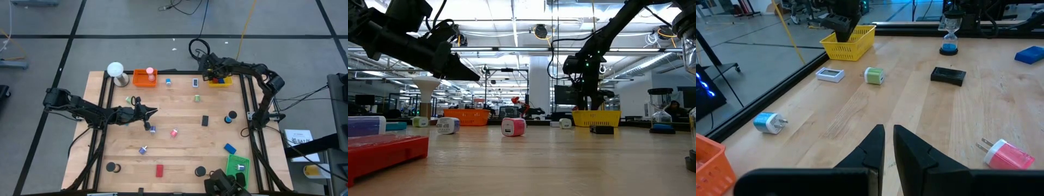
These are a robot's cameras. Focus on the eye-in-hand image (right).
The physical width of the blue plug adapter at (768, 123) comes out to 3.4 cm.
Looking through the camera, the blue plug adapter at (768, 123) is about 27.8 cm away.
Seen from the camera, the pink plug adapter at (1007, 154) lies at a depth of 18.8 cm.
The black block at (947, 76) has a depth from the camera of 34.7 cm.
